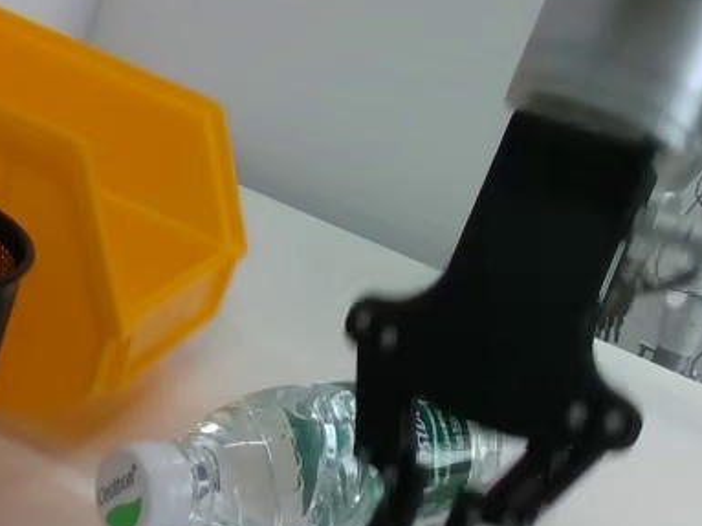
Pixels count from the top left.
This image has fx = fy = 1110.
From the lens, the bottle at (x=275, y=470) is about 15.1 inches away.
Checking the spot at (x=275, y=230) against the spot at (x=8, y=266), the one with less depth is the spot at (x=8, y=266).
Between the spot at (x=72, y=514) and the spot at (x=367, y=277), the one more in the foreground is the spot at (x=72, y=514).
